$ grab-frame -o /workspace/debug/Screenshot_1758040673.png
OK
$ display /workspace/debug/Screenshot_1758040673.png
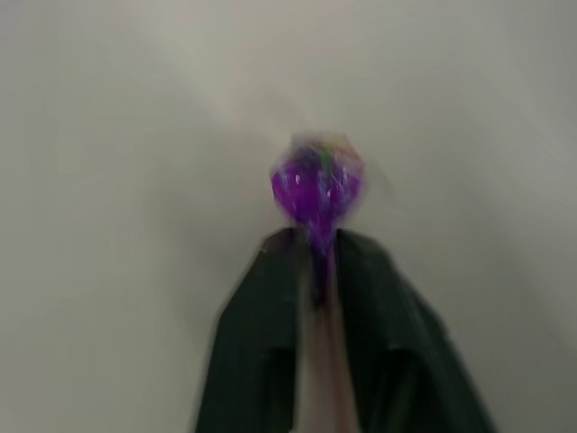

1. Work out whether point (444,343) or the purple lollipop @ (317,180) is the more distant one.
The purple lollipop @ (317,180) is further away.
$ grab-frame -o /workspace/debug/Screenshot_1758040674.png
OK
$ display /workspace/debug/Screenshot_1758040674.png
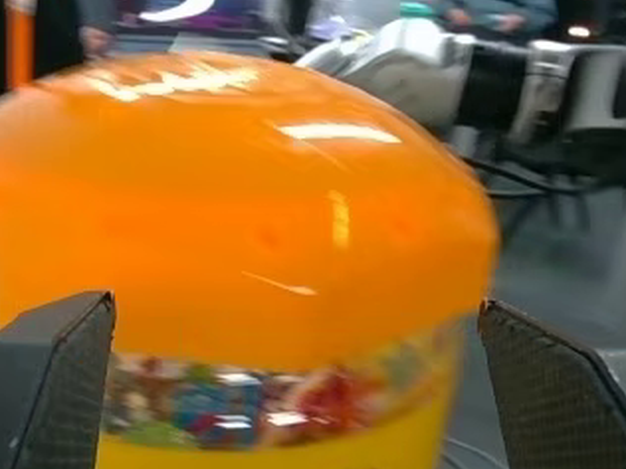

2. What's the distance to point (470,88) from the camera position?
The depth is 46 cm.
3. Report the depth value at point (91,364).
I'd say 9 cm.
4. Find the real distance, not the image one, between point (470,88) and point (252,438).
About 35 cm, straight-line.
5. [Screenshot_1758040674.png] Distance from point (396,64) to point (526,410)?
39 cm or so.
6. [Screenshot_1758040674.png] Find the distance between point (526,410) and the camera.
I'd say 9 cm.
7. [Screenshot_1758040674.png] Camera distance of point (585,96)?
Roughly 45 cm.
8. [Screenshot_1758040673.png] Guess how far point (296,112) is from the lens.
Estimated at 11 cm.
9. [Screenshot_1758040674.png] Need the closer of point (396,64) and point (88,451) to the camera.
Point (88,451) is the nearer one.
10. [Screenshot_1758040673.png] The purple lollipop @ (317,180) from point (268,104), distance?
It's about 4 cm.
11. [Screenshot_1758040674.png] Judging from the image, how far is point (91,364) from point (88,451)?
approx 1 cm
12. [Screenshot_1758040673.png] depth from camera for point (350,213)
The depth is 11 cm.
